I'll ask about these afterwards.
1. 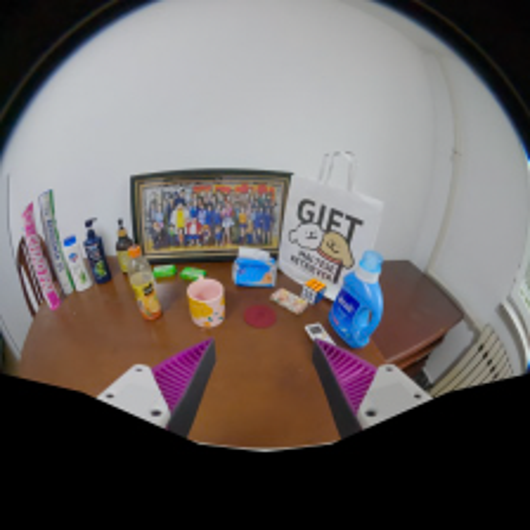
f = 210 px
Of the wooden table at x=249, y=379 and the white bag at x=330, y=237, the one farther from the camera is the white bag.
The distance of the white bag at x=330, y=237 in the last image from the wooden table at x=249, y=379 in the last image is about 45 cm.
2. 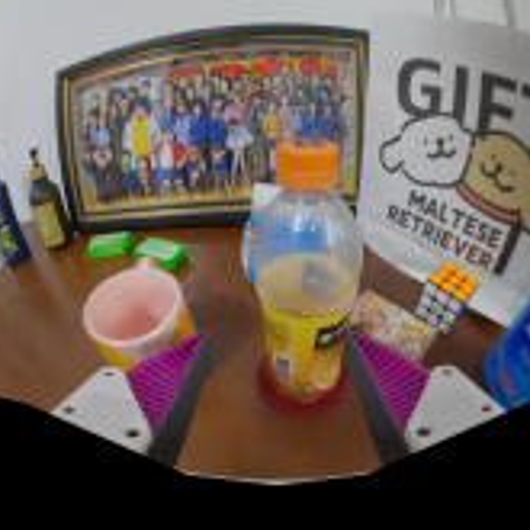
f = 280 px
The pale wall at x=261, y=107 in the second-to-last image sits 63 cm from the camera.
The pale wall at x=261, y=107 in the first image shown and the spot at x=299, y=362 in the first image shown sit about 86 cm from each other.
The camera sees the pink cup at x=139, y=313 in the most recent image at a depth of 27 cm.
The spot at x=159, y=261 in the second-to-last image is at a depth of 74 cm.
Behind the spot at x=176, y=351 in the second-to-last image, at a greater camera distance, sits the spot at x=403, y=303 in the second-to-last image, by 38 cm.
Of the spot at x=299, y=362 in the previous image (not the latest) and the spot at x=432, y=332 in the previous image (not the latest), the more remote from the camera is the spot at x=432, y=332 in the previous image (not the latest).
